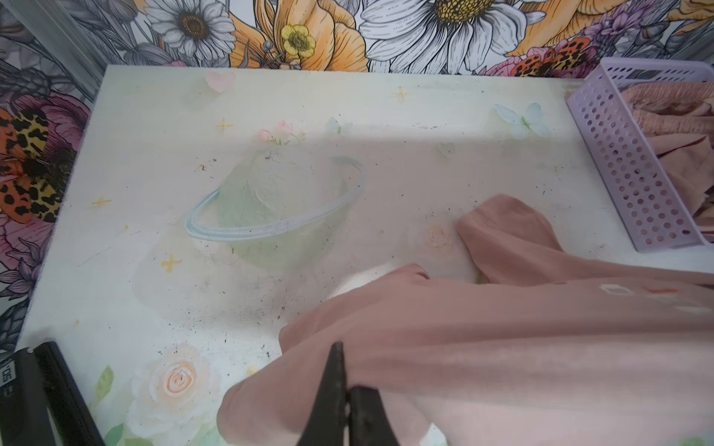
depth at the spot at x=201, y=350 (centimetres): 30.6
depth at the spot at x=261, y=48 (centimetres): 45.4
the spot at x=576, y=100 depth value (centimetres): 50.0
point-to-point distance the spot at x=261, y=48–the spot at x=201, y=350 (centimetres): 46.1
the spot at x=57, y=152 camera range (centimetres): 38.8
